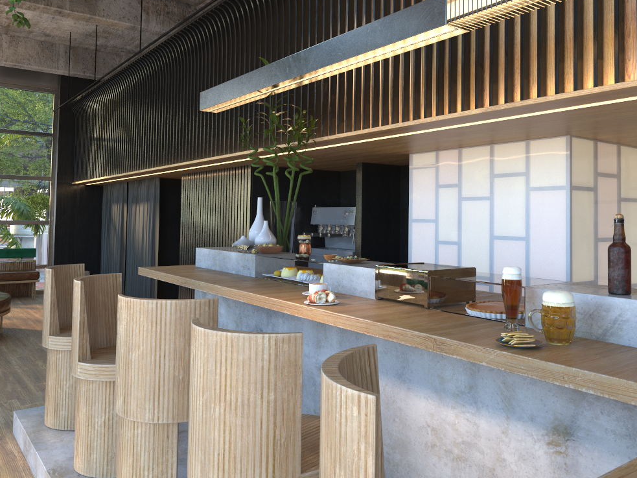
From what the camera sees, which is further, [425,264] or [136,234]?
[136,234]

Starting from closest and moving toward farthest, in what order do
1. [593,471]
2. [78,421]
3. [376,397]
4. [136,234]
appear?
[376,397]
[593,471]
[78,421]
[136,234]

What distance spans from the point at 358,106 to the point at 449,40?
0.93m

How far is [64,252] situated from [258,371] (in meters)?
10.5

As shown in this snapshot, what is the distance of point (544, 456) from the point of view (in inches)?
81.9

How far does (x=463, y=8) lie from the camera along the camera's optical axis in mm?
2352

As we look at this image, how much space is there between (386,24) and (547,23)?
815 millimetres

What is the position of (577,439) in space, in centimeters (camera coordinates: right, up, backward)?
(89, -69, -197)

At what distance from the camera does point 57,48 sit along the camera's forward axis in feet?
33.8

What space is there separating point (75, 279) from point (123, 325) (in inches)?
33.4

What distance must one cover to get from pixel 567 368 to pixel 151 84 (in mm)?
7115

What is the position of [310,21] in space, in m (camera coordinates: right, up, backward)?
(-0.07, 1.71, -4.44)

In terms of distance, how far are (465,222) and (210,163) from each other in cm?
302

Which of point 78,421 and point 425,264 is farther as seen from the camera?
point 78,421

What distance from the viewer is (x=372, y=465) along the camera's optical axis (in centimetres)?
111

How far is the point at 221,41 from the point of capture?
19.2ft

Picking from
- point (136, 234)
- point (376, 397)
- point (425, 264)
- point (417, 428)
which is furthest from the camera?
point (136, 234)

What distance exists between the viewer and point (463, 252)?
4.51 meters

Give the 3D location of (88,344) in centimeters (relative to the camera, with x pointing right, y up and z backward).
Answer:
(-116, -53, -310)

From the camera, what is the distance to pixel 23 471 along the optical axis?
11.6 feet

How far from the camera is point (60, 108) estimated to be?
11.0 meters

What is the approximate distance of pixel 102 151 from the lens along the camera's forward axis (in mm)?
9571

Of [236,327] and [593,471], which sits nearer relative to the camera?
[593,471]
